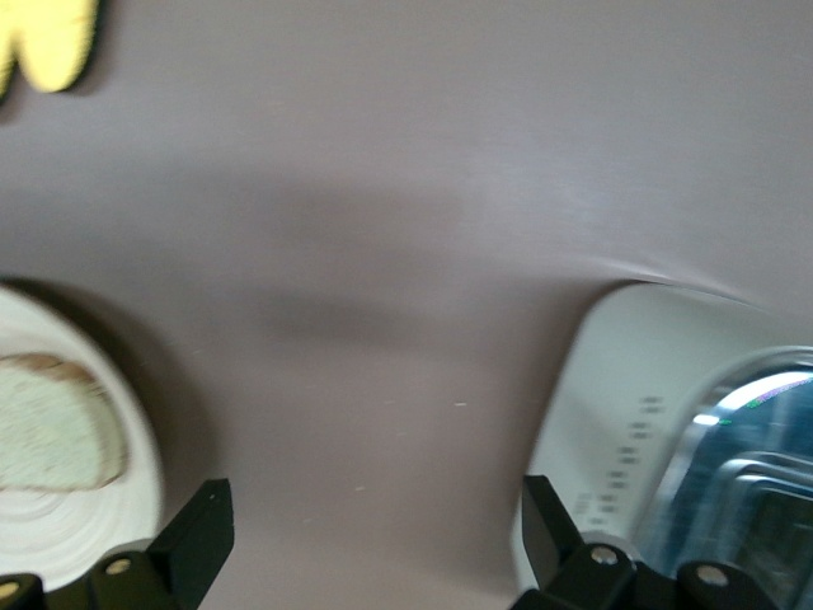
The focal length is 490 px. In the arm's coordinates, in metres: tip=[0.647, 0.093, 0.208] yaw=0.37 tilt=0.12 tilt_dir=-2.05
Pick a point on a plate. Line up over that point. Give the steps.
Plate: at (55, 534)
Going straight down, the gripper lands at: (417, 331)
Gap right in the picture ≈ -0.305 m
Gap up in the picture ≈ -0.173 m
Picture right, in the arm's axes = (cos(yaw), sin(yaw)) = (cos(0.37), sin(0.37)) = (0.932, 0.362)
Picture up, in the arm's axes = (-sin(yaw), cos(yaw)) = (-0.362, 0.932)
Move = gap right * picture right + gap up * picture up = -0.305 * (0.932, 0.362) + (-0.173) * (-0.362, 0.932) = (-0.222, -0.272) m
New position = tip + move = (0.647, 0.093) + (-0.222, -0.272) = (0.425, -0.179) m
Distance to move = sqrt((-0.222)^2 + (-0.272)^2) = 0.351 m
Lined up before moving (within 0.02 m)? 0.351 >= 0.02, so no
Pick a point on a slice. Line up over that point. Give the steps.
Slice: at (64, 444)
Going straight down, the gripper lands at: (417, 331)
Gap right in the picture ≈ -0.264 m
Gap up in the picture ≈ -0.079 m
Picture right, in the arm's axes = (cos(yaw), sin(yaw)) = (cos(0.37), sin(0.37)) = (0.932, 0.362)
Picture up, in the arm's axes = (-sin(yaw), cos(yaw)) = (-0.362, 0.932)
Move = gap right * picture right + gap up * picture up = -0.264 * (0.932, 0.362) + (-0.079) * (-0.362, 0.932) = (-0.217, -0.169) m
New position = tip + move = (0.647, 0.093) + (-0.217, -0.169) = (0.430, -0.076) m
Distance to move = sqrt((-0.217)^2 + (-0.169)^2) = 0.275 m
Lined up before moving (within 0.02 m)? 0.275 >= 0.02, so no
